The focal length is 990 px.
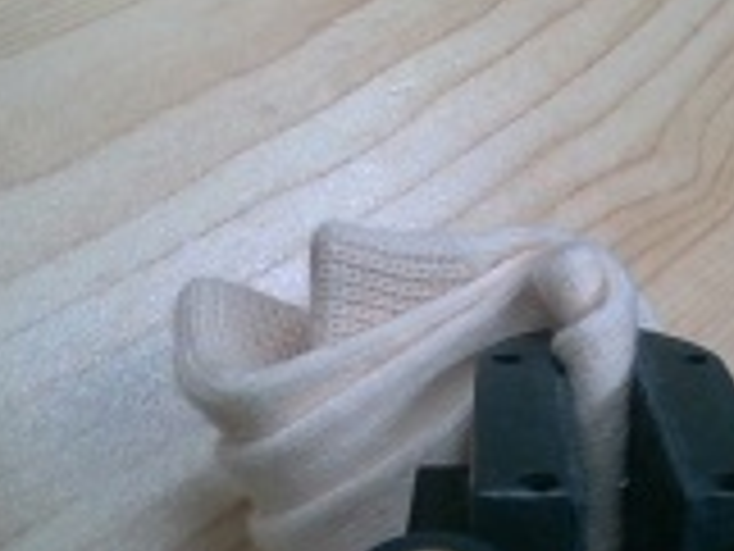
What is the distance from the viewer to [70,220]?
5.45 inches

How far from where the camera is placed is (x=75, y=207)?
14.0 cm

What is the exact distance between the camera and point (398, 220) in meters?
0.150

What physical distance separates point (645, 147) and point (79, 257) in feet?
0.310

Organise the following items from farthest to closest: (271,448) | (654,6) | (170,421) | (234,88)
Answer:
1. (654,6)
2. (234,88)
3. (170,421)
4. (271,448)

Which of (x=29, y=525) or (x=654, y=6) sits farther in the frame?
(x=654, y=6)

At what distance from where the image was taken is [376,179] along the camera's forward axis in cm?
15.4

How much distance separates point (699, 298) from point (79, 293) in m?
0.093

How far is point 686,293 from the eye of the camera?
15.5 centimetres

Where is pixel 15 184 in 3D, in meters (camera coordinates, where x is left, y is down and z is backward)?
(0.046, -0.012, -0.140)

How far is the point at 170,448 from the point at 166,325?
17mm

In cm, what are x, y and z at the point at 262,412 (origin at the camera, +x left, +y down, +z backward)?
(1.0, 1.4, -10.1)

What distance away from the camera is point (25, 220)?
13.7cm

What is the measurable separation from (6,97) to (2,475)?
56mm

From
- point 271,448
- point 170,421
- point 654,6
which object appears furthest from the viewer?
point 654,6

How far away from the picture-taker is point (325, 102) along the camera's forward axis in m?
0.159

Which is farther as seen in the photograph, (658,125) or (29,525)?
(658,125)

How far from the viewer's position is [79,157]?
0.144m

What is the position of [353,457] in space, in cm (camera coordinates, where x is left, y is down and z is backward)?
(0.1, 1.9, -10.0)

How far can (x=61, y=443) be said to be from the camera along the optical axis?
0.122 meters

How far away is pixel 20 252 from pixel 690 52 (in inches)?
4.91

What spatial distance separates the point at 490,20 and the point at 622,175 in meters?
0.037
